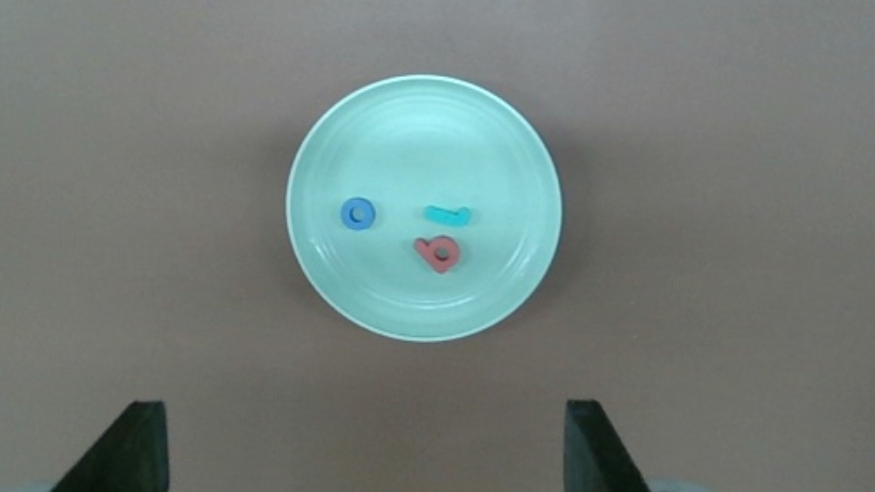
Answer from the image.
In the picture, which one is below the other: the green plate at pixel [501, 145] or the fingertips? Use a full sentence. In the picture, the fingertips are below the green plate at pixel [501, 145].
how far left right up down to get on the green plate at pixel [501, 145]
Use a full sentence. To face the green plate at pixel [501, 145] head-on, the hand should translate 7.6 cm right and 4.4 cm up.
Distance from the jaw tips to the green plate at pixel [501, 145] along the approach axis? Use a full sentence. Ignoring sideways offset, the green plate at pixel [501, 145] is ahead of the fingertips along the gripper's pointing direction by 33.2 cm.
